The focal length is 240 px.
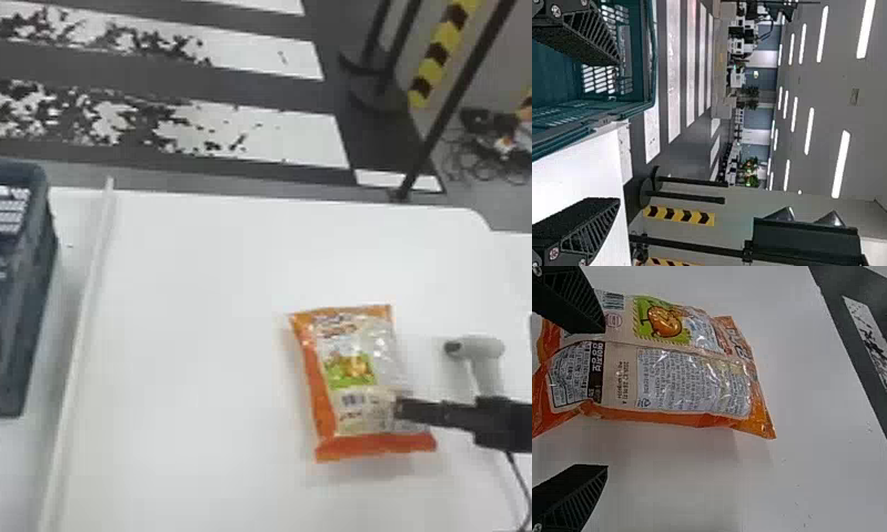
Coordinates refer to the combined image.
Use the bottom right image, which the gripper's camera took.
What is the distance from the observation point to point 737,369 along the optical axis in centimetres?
24.6

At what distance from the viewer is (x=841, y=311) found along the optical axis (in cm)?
233.9

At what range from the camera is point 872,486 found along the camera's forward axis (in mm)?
349

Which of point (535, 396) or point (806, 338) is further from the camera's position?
point (806, 338)

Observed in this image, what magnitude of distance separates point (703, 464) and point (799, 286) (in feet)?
1.474

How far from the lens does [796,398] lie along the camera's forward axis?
360 mm

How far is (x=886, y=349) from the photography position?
240.9 cm

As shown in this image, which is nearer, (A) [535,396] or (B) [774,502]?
(A) [535,396]

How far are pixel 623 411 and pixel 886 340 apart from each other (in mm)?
3012

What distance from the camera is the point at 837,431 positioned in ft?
1.206

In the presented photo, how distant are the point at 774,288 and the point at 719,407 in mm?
349

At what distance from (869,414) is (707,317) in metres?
0.335

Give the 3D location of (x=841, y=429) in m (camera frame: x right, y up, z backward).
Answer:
(0.197, -0.046, -0.372)

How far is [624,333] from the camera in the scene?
198 mm

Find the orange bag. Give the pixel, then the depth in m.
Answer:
[680, 383], 0.204 m

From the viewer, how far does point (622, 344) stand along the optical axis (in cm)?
19.3

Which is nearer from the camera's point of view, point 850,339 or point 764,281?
point 764,281

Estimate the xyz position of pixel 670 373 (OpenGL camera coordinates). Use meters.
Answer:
(-0.034, 0.022, -0.203)
